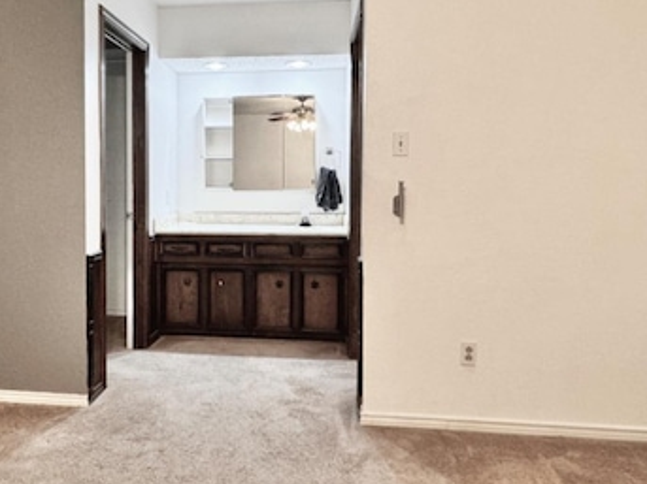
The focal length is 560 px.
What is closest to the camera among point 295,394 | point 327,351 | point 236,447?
point 236,447

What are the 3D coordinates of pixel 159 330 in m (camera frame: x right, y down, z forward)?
(-1.25, 0.66, 4.15)

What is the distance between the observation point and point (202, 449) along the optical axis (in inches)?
99.0

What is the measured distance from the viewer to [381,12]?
265 centimetres

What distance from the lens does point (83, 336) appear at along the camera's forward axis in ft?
9.36

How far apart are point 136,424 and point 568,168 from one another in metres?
2.38

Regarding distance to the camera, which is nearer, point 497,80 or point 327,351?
point 497,80

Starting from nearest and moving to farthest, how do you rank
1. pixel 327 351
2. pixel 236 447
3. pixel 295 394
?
pixel 236 447, pixel 295 394, pixel 327 351

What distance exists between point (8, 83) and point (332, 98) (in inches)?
102

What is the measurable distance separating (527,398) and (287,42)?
9.08ft

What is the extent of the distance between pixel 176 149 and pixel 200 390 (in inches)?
90.3

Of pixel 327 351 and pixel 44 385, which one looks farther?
pixel 327 351

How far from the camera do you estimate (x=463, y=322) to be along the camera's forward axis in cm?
281

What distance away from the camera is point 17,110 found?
272cm

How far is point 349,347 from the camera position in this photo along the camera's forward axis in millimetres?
3918

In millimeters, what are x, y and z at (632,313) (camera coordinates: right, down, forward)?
(1386, 311, 2787)

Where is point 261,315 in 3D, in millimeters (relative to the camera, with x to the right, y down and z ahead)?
(-476, 528, 4132)

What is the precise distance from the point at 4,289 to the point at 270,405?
1.54 m

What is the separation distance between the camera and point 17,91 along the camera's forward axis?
2713 mm

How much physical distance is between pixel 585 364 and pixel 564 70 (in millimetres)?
1362

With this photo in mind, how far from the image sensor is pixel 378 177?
275 centimetres

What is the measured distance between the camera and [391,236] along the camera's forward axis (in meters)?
2.79
